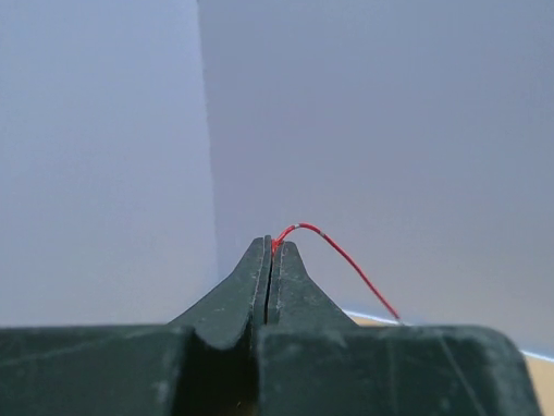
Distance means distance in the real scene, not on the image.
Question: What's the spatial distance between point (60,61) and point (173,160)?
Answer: 23.1 cm.

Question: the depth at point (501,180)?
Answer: 56.9 cm.

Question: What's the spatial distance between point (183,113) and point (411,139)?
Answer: 31.7 cm.

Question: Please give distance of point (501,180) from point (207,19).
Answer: 45.7 cm.

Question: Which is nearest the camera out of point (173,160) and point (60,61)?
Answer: Point (60,61).

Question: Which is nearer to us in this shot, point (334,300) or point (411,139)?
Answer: Point (411,139).

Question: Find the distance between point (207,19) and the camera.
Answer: 57.6 cm.

